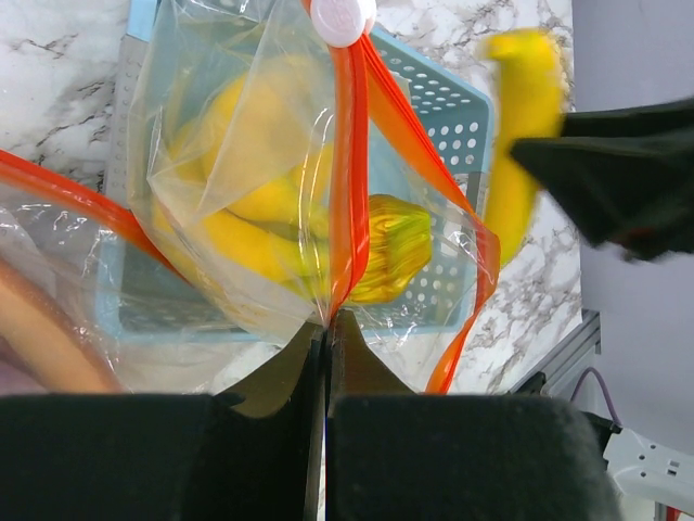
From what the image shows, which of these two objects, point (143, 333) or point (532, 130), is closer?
point (143, 333)

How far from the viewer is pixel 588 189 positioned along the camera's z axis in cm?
23.6

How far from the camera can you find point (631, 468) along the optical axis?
0.478 metres

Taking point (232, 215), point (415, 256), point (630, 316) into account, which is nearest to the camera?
point (232, 215)

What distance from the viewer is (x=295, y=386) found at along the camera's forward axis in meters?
0.081

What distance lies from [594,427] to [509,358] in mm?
135

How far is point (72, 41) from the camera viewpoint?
0.248m

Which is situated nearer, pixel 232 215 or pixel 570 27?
pixel 232 215

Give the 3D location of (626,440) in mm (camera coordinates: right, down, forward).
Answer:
(328, 207, 502)

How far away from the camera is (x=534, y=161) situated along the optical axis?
0.251 metres

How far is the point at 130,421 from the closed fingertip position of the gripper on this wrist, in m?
0.118

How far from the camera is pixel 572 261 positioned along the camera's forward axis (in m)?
0.708

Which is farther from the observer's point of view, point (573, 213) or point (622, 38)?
point (622, 38)

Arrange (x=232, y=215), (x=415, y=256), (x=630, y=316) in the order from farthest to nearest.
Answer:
(x=630, y=316) → (x=415, y=256) → (x=232, y=215)

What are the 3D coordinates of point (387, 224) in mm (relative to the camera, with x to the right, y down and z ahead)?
(17, -19, 194)

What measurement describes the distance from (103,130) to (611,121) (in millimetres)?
308

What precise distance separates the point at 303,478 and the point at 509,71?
0.250 meters

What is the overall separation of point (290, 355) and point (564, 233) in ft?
2.241

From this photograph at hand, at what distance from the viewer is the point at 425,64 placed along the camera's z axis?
31.6cm

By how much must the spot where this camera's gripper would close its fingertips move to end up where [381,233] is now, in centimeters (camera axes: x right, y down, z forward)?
(2.1, -3.3, 4.4)

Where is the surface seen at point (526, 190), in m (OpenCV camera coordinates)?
(0.110, -0.048, 0.266)

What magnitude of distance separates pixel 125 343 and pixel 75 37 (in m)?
0.183

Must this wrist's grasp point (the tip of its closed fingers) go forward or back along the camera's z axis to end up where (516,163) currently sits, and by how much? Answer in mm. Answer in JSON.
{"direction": "forward", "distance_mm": 112}

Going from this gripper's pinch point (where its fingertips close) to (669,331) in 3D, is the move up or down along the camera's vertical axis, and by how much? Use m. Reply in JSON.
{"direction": "down", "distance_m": 0.091}

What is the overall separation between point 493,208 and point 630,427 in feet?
2.565

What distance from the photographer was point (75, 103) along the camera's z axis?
0.252 m

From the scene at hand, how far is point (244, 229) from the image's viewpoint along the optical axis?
0.174m
